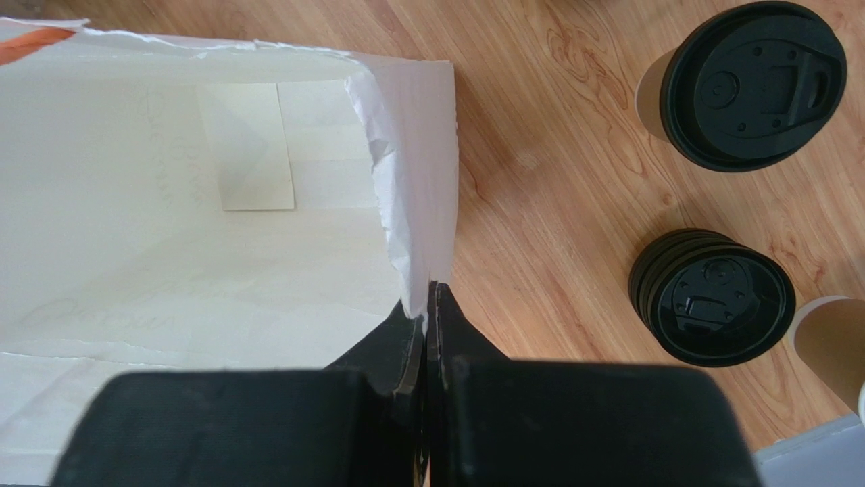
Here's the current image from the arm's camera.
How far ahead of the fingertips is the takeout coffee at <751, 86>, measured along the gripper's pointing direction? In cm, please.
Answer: 12.6 cm
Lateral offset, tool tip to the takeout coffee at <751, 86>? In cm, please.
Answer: 17.2 cm to the right
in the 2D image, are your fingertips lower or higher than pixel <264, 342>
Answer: higher
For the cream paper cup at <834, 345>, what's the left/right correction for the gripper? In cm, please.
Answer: 29.9 cm to the right
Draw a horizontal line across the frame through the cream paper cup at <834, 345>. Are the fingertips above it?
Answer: yes
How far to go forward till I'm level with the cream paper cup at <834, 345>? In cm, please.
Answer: 6.2 cm
